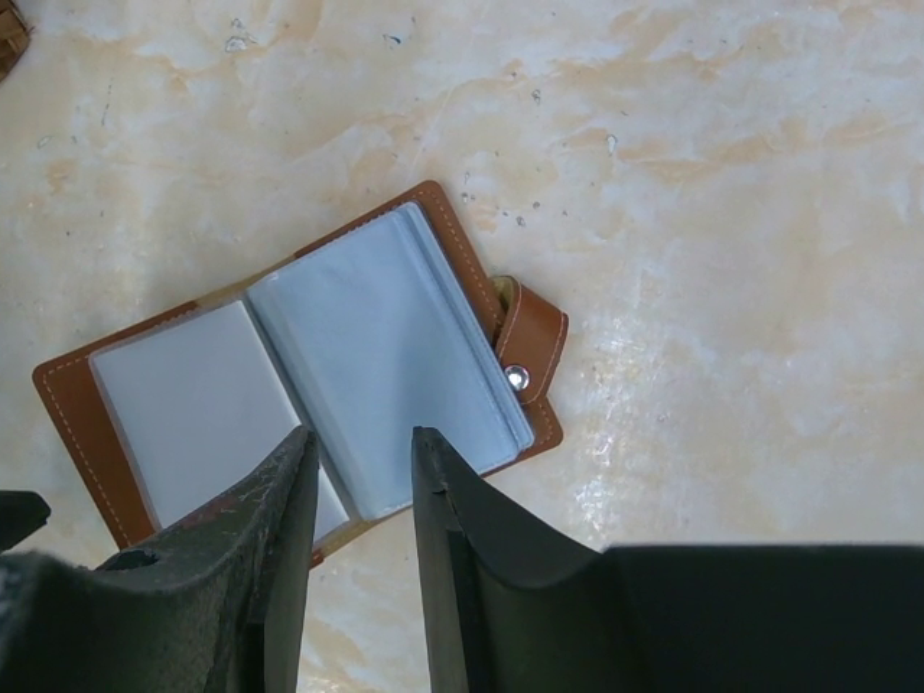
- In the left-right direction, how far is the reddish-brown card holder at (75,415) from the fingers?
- It's 9.5cm to the left.
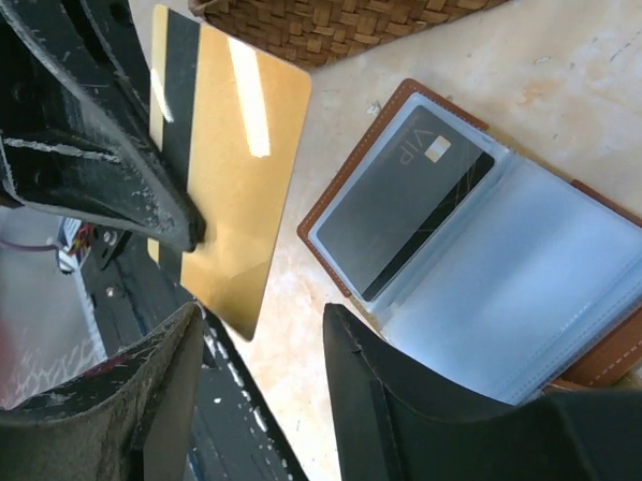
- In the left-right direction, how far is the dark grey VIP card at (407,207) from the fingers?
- It's 6.5cm to the right.
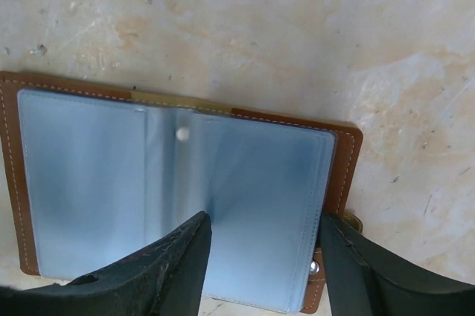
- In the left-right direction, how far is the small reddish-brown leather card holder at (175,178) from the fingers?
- It's 4.3cm to the left.
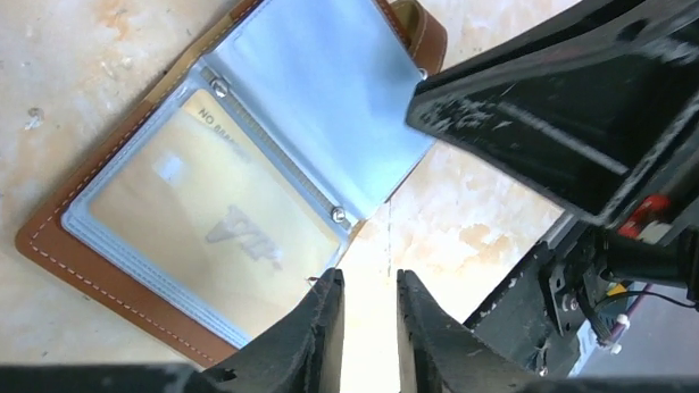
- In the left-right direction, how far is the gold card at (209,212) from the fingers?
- It's 5.5cm to the left.
